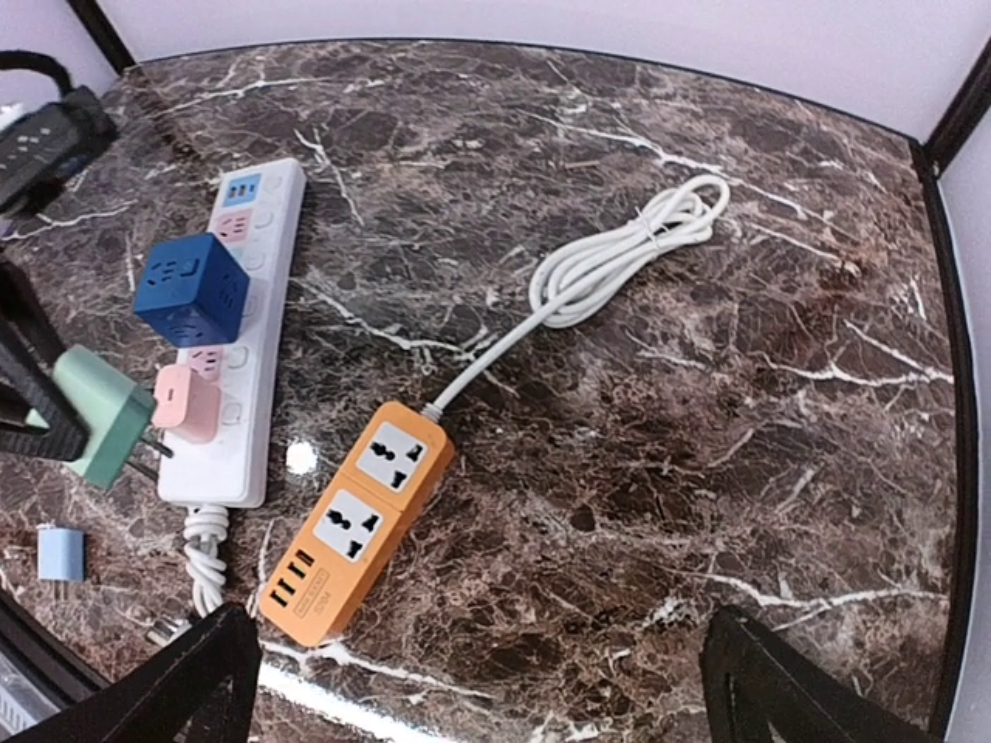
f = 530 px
If you push the orange strip @ (360, 516) sideways from its right side, as seen from the camera, does it move away from the gripper or toward the gripper? Answer: Away from the gripper
Does the blue cube adapter fail to be farther from the camera than the green plug @ (101, 410)? Answer: No
If you scanned the image starting at its right edge, which would you reach last, the blue cube adapter or the orange strip @ (360, 516)? Answer: The blue cube adapter
Would a student be correct in claiming the camera is closer to the green plug @ (101, 410) than to the white strip @ (240, 341)? Answer: Yes
To tow the blue cube adapter closer to the centre of the photo, which side of it should the rope be tied to, right or left? Answer: Right
